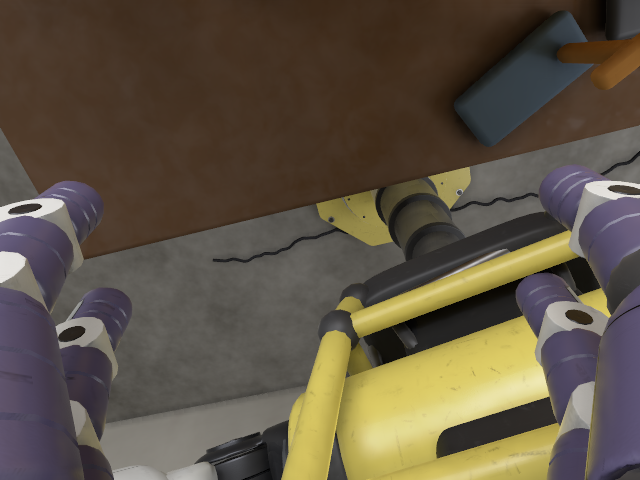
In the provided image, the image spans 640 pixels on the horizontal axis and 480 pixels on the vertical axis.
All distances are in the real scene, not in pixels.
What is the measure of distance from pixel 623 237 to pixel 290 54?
53.3 centimetres

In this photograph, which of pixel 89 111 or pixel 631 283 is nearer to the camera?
pixel 631 283

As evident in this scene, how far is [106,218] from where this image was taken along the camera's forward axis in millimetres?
670

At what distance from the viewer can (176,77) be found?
0.576 m

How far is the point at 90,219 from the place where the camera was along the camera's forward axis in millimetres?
174

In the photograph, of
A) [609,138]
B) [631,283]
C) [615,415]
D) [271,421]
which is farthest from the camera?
[271,421]

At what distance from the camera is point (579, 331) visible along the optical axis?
164 millimetres

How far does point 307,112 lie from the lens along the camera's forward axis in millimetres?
596

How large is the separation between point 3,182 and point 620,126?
186.1cm

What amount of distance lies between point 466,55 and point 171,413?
2017mm

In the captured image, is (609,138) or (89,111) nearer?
(89,111)

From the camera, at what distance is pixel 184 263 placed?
63.53 inches

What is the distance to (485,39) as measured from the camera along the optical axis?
553 millimetres

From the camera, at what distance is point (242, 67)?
0.570m

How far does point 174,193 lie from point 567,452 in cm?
63.3

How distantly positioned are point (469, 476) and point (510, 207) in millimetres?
1425

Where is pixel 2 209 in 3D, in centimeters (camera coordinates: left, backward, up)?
(12.0, -14.9, 1.2)

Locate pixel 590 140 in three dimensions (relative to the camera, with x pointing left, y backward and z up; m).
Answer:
(-0.960, -1.397, 0.353)

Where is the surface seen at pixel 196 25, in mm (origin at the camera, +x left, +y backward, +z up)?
(172, -548, 298)

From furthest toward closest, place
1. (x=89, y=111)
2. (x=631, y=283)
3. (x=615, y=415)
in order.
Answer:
1. (x=89, y=111)
2. (x=631, y=283)
3. (x=615, y=415)

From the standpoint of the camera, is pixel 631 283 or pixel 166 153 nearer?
pixel 631 283

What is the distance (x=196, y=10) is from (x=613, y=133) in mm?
1472

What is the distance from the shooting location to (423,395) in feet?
1.268
